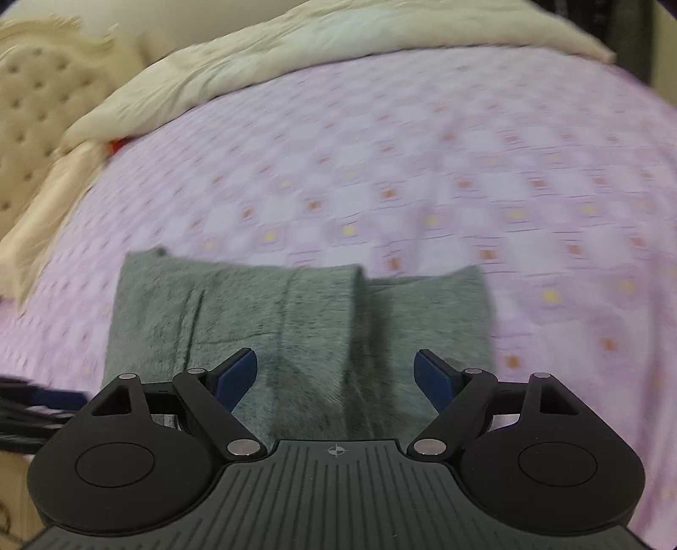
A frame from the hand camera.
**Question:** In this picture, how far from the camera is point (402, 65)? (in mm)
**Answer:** 498mm

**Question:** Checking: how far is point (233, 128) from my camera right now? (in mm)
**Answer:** 516mm

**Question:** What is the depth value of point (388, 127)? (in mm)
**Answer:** 358mm

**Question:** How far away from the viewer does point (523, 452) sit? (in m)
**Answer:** 0.050m

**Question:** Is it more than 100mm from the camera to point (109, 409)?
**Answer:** Nope

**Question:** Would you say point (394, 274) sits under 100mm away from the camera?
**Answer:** Nope

